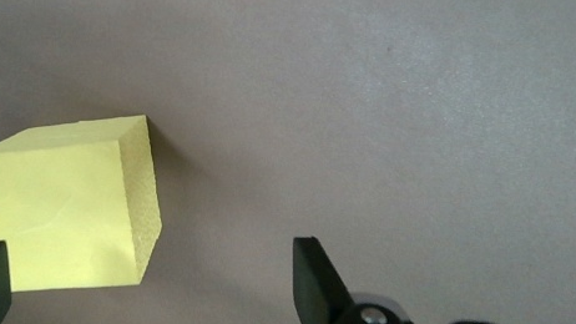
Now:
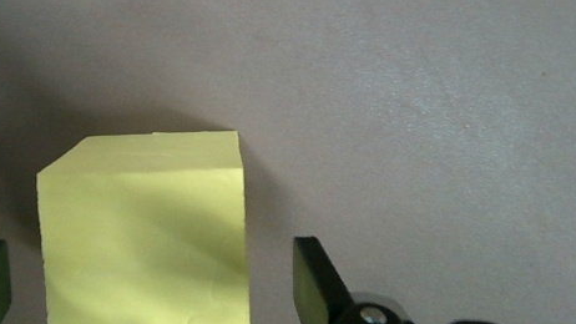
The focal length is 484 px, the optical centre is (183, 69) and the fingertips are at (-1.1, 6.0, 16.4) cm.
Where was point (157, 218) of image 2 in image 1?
[60, 183]
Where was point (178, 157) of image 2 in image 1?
[81, 136]
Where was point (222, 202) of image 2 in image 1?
[106, 167]
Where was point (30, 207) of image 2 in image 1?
out of view
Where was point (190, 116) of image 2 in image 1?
[108, 106]
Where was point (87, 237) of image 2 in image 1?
[11, 200]
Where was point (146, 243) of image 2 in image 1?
[54, 202]
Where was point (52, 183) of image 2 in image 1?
out of view
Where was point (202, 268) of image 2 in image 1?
[97, 219]
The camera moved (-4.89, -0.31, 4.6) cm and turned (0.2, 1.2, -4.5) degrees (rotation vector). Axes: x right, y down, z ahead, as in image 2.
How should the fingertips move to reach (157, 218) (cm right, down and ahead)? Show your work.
Match in image 1: (60, 183)
Lens distortion: small
With the camera's turn undone = (60, 183) rotated by (-0.2, -1.2, 4.5) degrees = (40, 175)
Disparity in x = 40 − 157 = -117 px
Pixels from centre = 40 − 183 = -143 px
Depth = (focal length × move right − pixels from centre × move ahead) ÷ disparity = (484 × (-4.89) − (-143) × 4.6) ÷ (-117) = (-2366.76 − (-657.8)) ÷ (-117) = -1708.96 ÷ (-117) = 14.6 cm
Right of the camera = (x − centre x) × depth ÷ focal length = (157 − 183) × 14.6 ÷ 484 = -0.8 cm
Down from the camera = (y − centre y) × depth ÷ focal length = (218 − 69) × 14.6 ÷ 484 = 4.5 cm
From the fingertips = (right, down, depth) − fingertips = (-0.8, 4.5, 14.6) − (-1.1, 6.0, 16.4) = (0.3, -1.5, -1.8) cm
Would closing now pinch that exact spot? maybe
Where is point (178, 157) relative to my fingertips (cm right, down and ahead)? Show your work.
Match in image 1: (81, 136)
Lens distortion: small
With the camera's turn undone = (81, 136) rotated by (-0.2, -1.2, 4.5) degrees = (65, 129)
Disparity in x = 65 − 178 = -113 px
Pixels from centre = 65 − 183 = -118 px
Depth = (focal length × move right − pixels from centre × move ahead) ÷ disparity = (484 × (-4.89) − (-118) × 4.6) ÷ (-113) = (-2366.76 − (-542.8)) ÷ (-113) = -1823.96 ÷ (-113) = 16.1 cm
Right of the camera = (x − centre x) × depth ÷ focal length = (178 − 183) × 16.1 ÷ 484 = -0.2 cm
Down from the camera = (y − centre y) × depth ÷ focal length = (157 − 69) × 16.1 ÷ 484 = 2.9 cm
From the fingertips = (right, down, depth) − fingertips = (-0.2, 2.9, 16.1) − (-1.1, 6.0, 16.4) = (0.9, -3.1, -0.3) cm
Would closing now pinch that exact spot? no
